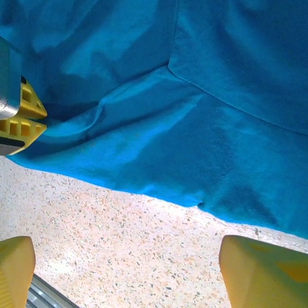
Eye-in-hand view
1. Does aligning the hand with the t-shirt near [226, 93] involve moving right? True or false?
True
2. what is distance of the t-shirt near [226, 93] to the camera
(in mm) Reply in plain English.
154 millimetres, roughly.
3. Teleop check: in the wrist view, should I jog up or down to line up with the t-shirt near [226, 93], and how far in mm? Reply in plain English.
About 37 millimetres up.
